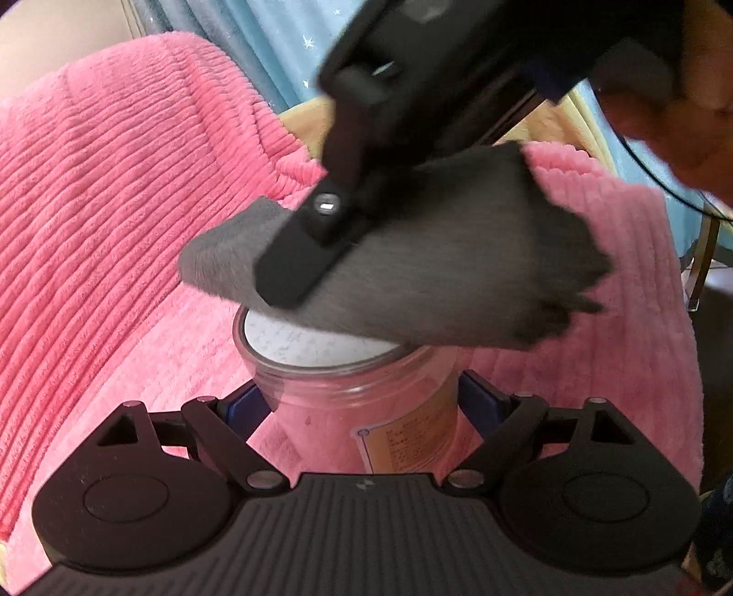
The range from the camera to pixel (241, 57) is twenty inches.
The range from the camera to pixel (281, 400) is four inches.
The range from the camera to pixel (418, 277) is three inches.
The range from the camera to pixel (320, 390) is four inches.
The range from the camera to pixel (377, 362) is four inches.
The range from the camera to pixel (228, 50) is twenty inches.
